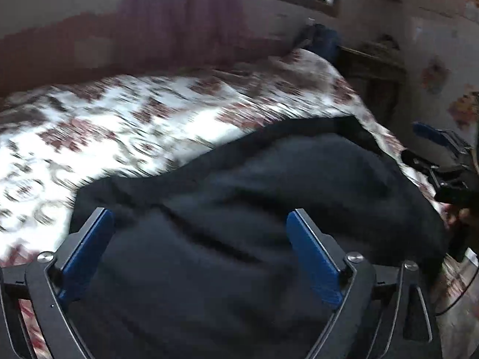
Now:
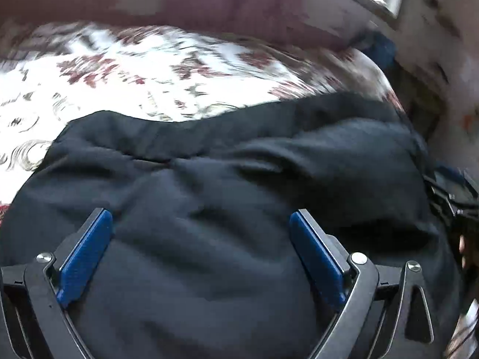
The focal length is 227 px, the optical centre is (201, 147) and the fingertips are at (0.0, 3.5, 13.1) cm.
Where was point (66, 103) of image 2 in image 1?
[60, 169]
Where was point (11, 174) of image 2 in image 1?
[38, 229]
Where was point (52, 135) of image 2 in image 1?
[59, 196]
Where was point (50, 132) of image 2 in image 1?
[58, 194]
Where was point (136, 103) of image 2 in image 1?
[114, 156]
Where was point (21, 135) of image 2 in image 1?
[35, 200]
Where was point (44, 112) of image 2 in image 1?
[45, 179]
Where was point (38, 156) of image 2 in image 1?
[54, 213]
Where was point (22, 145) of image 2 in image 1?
[37, 207]
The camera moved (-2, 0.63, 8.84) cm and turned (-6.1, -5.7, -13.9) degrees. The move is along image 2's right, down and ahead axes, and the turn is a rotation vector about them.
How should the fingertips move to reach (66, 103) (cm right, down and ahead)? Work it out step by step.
In image 1: (60, 169)
Lens distortion: too large to triangulate
Depth by eye ≈ 28.3 cm
Right of the camera ≈ -19.4 cm
Down from the camera ≈ -6.3 cm
From the fingertips = (right, down, depth) − fingertips = (-19.4, -6.3, 28.3) − (0.0, 3.5, 13.1) = (-19.4, -9.8, 15.2) cm
If I closed now, would that point be between the fingertips? no
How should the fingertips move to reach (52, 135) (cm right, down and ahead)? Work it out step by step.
In image 1: (59, 196)
Lens distortion: too large to triangulate
Depth by eye ≈ 22.9 cm
Right of the camera ≈ -17.8 cm
Down from the camera ≈ -1.4 cm
From the fingertips = (right, down, depth) − fingertips = (-17.8, -1.4, 22.9) − (0.0, 3.5, 13.1) = (-17.8, -4.9, 9.8) cm
If I closed now, would that point be between the fingertips? no
